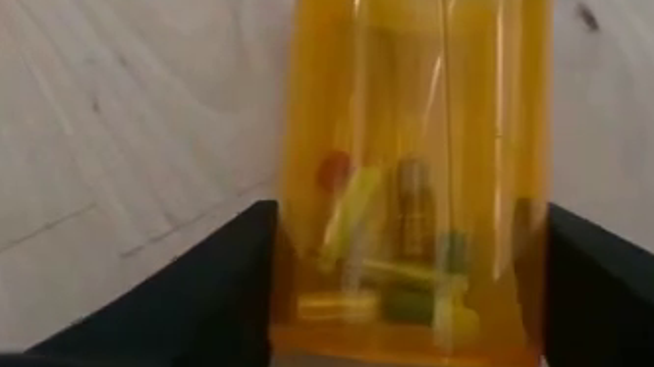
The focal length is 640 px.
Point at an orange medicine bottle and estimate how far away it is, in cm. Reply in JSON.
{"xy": [415, 112], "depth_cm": 8.5}
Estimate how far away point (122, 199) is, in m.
0.110
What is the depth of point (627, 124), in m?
0.132
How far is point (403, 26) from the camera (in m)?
0.087
